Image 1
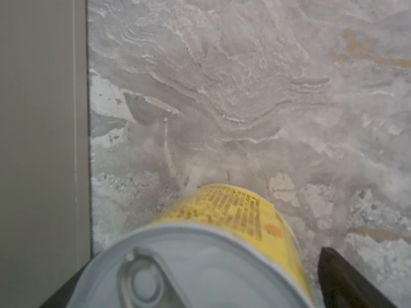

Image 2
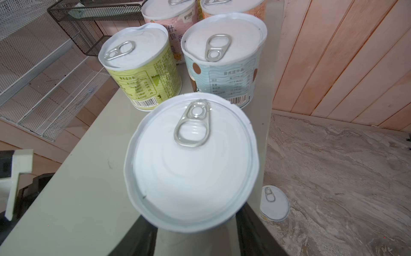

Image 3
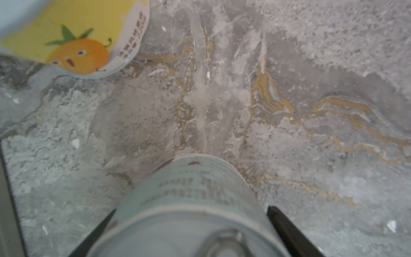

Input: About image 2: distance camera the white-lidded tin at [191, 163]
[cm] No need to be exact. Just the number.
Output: 7
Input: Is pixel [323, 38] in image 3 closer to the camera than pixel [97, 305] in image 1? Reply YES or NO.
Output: NO
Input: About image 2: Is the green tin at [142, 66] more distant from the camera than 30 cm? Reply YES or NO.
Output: NO
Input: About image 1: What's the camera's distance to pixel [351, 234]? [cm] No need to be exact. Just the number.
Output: 10
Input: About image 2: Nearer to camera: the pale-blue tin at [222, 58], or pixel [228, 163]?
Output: pixel [228, 163]
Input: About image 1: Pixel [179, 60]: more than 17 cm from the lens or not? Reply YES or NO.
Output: NO
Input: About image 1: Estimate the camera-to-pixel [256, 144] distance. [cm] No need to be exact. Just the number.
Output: 11
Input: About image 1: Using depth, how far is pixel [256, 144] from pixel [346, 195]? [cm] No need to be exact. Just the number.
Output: 5
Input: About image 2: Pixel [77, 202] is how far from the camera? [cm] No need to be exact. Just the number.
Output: 14
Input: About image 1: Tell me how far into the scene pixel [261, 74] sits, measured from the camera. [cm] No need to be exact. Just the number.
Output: 11
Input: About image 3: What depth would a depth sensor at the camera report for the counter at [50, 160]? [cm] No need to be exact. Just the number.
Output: 11
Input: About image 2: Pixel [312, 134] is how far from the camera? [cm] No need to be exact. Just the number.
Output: 48
